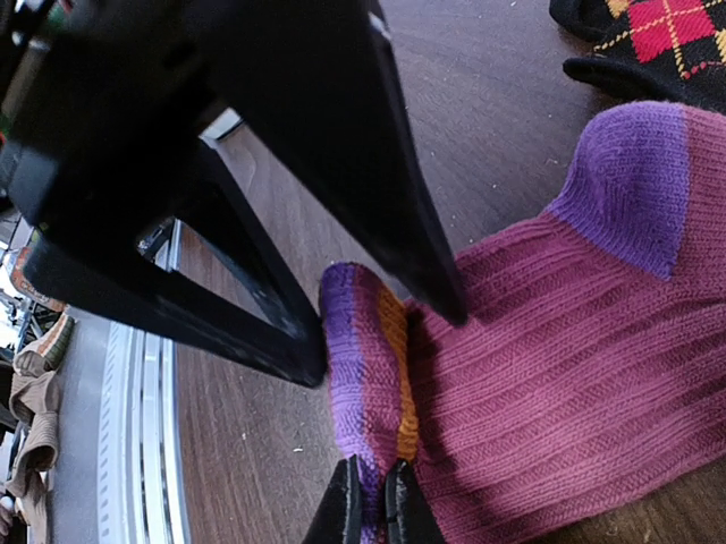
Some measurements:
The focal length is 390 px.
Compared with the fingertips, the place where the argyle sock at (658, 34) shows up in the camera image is higher.
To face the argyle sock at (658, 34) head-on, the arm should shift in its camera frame up.
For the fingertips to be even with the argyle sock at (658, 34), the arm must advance 0.058 metres.
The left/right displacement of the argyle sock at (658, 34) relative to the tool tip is 0.104 metres to the right.
